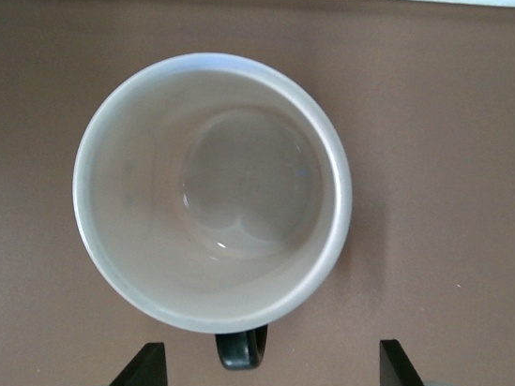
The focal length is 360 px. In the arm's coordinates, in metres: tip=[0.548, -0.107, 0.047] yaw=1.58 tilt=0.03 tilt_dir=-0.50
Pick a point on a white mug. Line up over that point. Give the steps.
White mug: pixel (210, 189)
Spot straight below the gripper: (275, 333)
Error right in the picture ≈ -0.038 m
Error up in the picture ≈ 0.067 m
Picture right, in the arm's axes = (cos(yaw), sin(yaw)) = (cos(1.58), sin(1.58)) = (-0.009, 1.000)
Picture up, in the arm's axes = (-sin(yaw), cos(yaw)) = (-1.000, -0.009)
Move = error right × picture right + error up × picture up = -0.038 × (-0.009, 1.000) + 0.067 × (-1.000, -0.009) = (-0.067, -0.039) m
Target = tip + move = (0.548, -0.107) + (-0.067, -0.039) = (0.481, -0.146) m
Length of the move = √((-0.067)² + (-0.039)²) = 0.078 m
Lined up before the move (within 0.02 m)? 0.078 ≥ 0.02, so no
